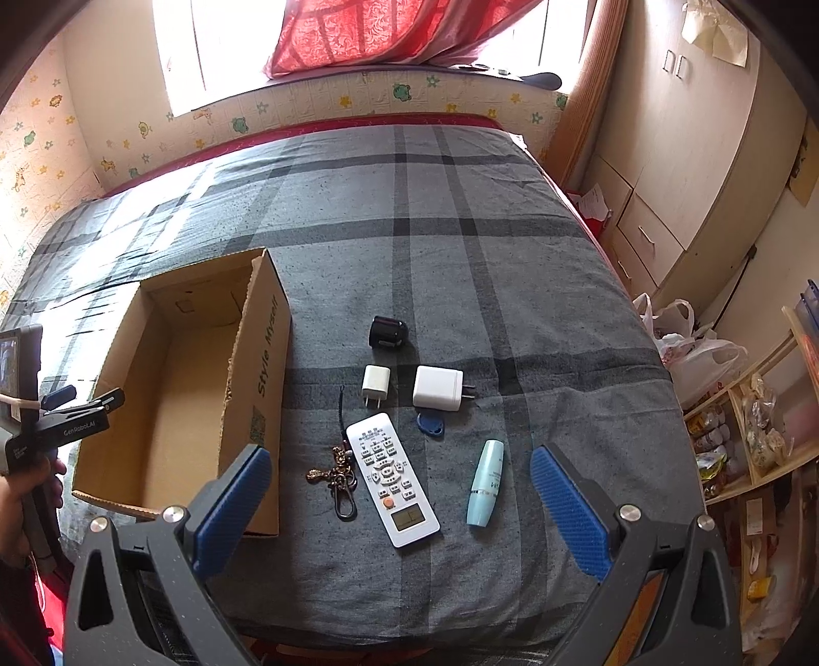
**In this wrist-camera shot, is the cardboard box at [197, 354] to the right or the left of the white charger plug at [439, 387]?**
Left.

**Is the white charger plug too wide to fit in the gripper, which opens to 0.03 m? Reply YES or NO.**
YES.

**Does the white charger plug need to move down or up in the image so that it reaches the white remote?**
Down.

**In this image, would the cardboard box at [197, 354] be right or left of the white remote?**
Left.

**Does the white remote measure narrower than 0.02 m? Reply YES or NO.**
NO.

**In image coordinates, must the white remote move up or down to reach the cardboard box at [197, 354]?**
Up.

